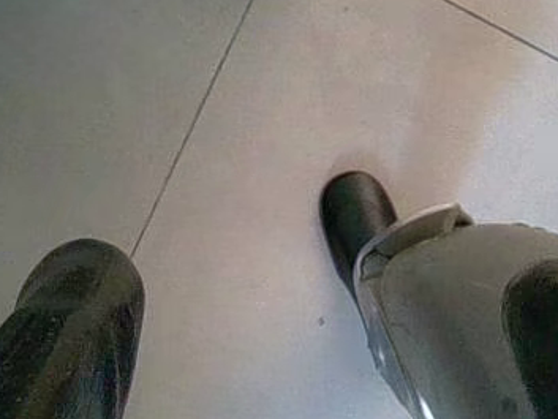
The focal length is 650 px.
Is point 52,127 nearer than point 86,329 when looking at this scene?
No

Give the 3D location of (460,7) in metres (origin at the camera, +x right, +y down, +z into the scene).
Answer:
(0.163, -0.181, 0.588)

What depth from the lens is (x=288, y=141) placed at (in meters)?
0.612

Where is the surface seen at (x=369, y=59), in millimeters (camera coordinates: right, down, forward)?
(83, -137, 598)

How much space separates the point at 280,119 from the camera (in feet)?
1.996

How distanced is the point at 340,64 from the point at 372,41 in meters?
0.034

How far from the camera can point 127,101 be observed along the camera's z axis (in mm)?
608

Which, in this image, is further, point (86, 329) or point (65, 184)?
point (65, 184)

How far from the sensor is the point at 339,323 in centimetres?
62.9

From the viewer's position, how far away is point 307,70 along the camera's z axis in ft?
1.972

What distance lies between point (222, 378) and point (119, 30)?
0.346 meters

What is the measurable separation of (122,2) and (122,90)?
0.078 m

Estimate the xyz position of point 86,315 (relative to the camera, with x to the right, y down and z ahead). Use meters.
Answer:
(-0.023, 0.013, 0.078)

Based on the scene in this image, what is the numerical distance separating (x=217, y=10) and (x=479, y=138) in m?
0.270

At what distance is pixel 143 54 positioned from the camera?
60.2cm

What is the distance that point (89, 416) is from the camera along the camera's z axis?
73 millimetres

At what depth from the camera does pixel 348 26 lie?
59.4 cm

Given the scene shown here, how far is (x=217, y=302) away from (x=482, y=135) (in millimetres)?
300

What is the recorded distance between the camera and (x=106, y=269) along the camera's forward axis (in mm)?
94

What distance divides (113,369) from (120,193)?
55.4cm
